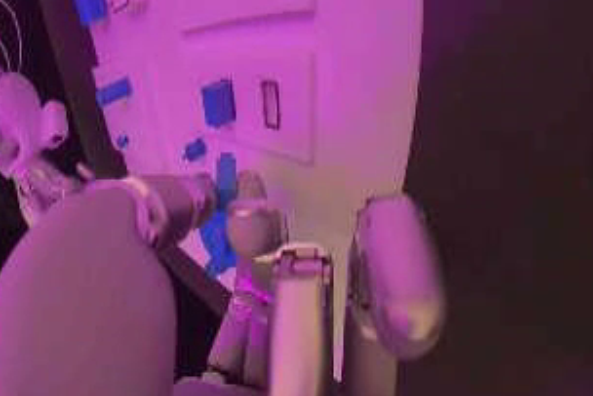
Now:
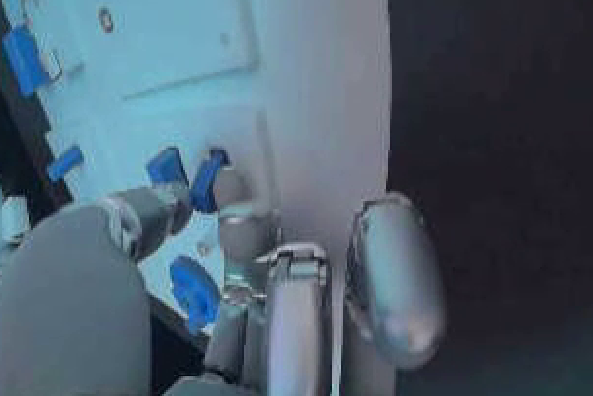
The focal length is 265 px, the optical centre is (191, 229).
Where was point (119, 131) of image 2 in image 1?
[174, 65]
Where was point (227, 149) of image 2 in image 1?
[277, 82]
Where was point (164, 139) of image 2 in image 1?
[217, 74]
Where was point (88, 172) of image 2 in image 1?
[133, 105]
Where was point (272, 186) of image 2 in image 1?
[313, 128]
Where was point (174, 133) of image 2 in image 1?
[227, 70]
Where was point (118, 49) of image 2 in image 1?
out of view
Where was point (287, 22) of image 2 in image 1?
out of view
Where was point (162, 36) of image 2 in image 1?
out of view
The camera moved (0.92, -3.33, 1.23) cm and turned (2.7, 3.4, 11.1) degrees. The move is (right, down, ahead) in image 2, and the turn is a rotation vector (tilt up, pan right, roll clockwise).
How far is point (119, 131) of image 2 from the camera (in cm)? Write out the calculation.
In image 1: (174, 65)
Lens distortion: too large to triangulate
Estimated depth ~ 19.9 cm
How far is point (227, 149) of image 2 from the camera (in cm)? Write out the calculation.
In image 1: (277, 82)
Lens distortion: too large to triangulate
Estimated depth ~ 12.8 cm
